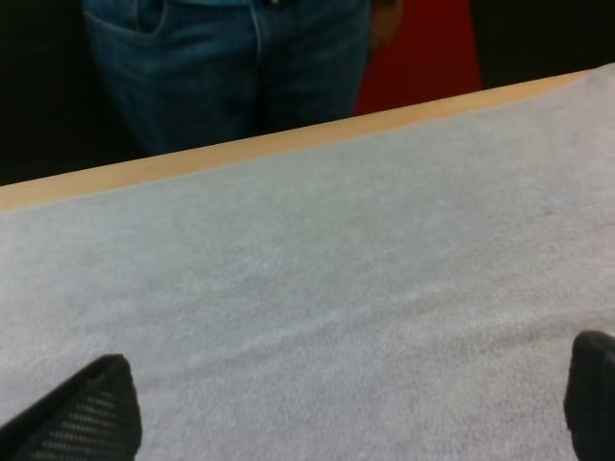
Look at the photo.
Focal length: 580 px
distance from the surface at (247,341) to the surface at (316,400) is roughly 2.7 inches
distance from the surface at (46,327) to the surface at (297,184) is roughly 9.4 inches
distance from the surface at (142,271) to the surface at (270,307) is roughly 4.4 inches
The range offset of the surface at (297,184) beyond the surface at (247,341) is 4.7 inches.
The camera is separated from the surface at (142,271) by 18.5 inches.
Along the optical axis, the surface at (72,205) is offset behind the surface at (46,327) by 3.5 inches.
